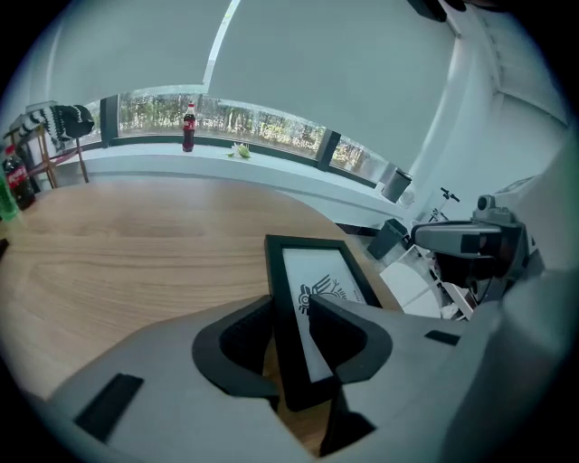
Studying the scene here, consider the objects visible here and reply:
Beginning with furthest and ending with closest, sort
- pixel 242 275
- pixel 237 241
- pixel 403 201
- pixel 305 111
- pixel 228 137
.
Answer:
pixel 403 201
pixel 228 137
pixel 305 111
pixel 237 241
pixel 242 275

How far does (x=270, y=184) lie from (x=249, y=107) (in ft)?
1.92

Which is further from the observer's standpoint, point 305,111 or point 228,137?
point 228,137

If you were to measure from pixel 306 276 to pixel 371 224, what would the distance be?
1.27 metres

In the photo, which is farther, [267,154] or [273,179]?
[267,154]

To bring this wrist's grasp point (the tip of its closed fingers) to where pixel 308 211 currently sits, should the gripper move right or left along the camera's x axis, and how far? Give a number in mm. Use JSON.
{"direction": "right", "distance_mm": 26}

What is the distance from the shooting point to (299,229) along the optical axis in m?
0.19

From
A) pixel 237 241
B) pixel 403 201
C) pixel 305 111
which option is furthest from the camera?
pixel 403 201

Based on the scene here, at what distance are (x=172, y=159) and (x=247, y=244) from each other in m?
0.77

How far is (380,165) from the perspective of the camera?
3.832 ft

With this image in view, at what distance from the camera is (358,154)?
106.2 cm

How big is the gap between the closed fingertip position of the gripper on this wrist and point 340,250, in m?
0.07

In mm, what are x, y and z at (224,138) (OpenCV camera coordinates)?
(-435, -625, 785)

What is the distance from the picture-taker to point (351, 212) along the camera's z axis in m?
1.01

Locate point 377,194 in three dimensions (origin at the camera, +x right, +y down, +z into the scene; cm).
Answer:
(79.2, -31.1, 106.8)

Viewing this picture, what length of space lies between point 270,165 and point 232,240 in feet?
2.23

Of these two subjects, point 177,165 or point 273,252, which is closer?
point 273,252

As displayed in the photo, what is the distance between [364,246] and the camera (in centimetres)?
112.4

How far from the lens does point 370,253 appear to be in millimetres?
1077

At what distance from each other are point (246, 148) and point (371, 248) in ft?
3.97

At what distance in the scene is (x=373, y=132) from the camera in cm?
80.2

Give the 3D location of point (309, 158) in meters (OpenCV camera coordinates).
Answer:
(0.167, -0.555, 0.986)

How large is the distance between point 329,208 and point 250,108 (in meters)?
0.90

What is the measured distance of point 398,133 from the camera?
2.671 ft

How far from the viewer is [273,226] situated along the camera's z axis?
0.572 feet

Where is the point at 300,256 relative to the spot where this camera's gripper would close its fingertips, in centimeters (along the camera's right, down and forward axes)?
(0.5, -2.6, 3.0)
